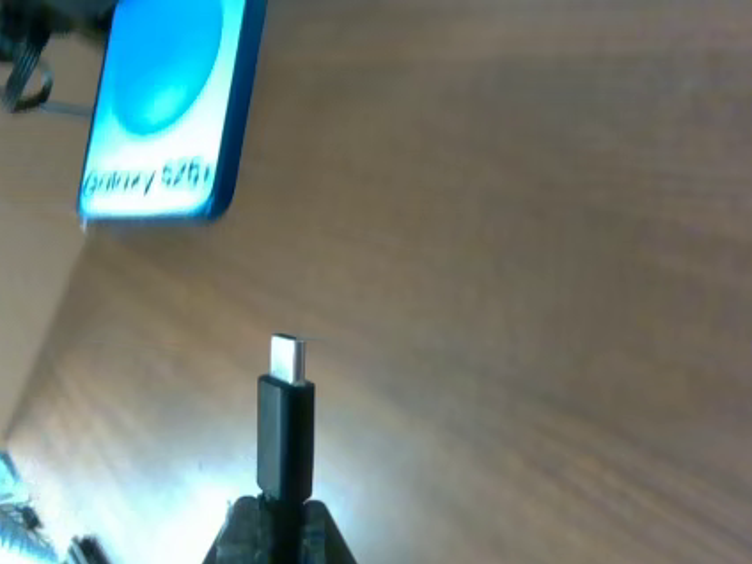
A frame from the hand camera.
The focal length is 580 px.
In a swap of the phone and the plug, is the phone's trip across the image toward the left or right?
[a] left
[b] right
b

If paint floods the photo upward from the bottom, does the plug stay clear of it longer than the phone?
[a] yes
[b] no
b

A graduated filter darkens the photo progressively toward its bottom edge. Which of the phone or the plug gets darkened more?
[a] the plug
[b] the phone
a

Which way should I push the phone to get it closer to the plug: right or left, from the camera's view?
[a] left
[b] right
b

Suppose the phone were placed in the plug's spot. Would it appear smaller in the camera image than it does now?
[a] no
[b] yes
a

